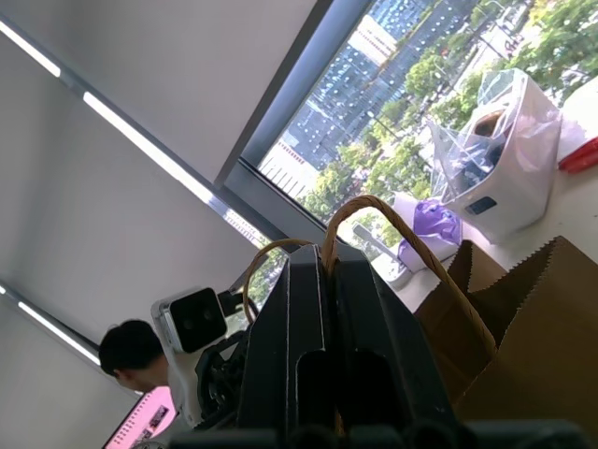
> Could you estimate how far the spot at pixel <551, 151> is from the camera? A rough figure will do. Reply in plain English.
That's 516 millimetres.
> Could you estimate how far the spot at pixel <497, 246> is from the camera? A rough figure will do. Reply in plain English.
That's 519 millimetres.
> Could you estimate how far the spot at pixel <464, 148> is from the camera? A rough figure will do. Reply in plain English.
That's 538 millimetres.
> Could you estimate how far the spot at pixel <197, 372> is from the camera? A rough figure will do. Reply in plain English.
That's 249 millimetres.
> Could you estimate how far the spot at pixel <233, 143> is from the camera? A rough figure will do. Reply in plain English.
That's 1078 millimetres.
